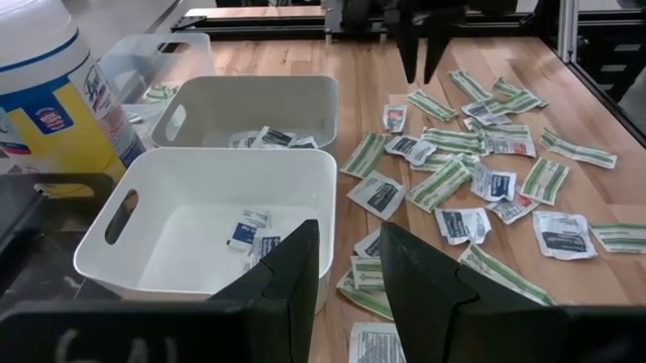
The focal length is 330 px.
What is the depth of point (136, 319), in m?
0.03
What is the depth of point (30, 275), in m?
0.32
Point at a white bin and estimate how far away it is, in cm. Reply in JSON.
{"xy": [223, 105], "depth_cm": 44.1}
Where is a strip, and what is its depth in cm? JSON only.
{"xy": [583, 154], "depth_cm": 40.7}
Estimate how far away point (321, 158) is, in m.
0.31
